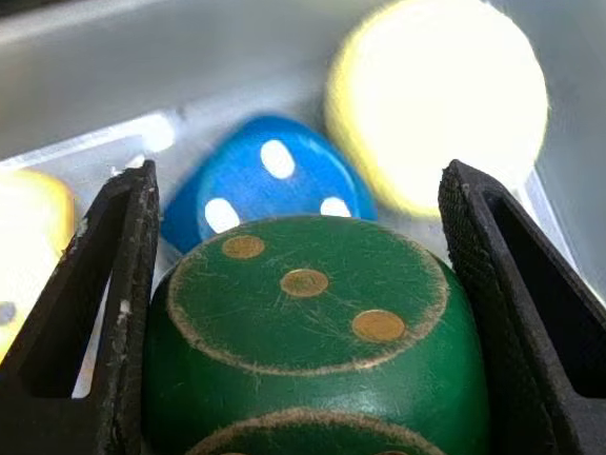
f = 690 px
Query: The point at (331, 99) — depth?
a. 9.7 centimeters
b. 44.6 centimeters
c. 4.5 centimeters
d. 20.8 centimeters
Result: d.
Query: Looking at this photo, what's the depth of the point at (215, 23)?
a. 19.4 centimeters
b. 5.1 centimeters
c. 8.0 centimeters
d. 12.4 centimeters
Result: a.
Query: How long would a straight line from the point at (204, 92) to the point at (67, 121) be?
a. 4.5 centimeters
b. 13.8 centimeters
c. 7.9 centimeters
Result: a.
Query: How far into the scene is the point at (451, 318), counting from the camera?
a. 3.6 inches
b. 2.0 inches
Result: a.
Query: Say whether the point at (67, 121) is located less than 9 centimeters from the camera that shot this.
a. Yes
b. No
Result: b.
